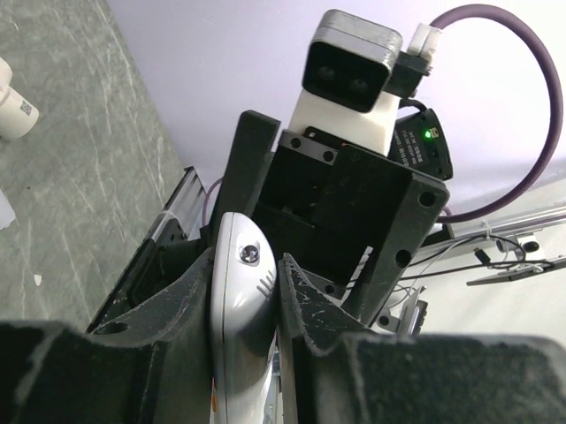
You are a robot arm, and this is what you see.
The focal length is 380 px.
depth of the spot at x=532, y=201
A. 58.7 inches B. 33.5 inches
B
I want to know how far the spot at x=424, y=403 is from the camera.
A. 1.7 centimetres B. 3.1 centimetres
B
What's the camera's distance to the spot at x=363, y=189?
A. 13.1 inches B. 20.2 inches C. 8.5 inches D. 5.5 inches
C
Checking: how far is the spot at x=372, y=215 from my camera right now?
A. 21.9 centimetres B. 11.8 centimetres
A
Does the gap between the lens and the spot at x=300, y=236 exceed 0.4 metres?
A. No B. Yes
A
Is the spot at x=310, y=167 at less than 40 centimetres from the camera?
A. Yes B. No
A
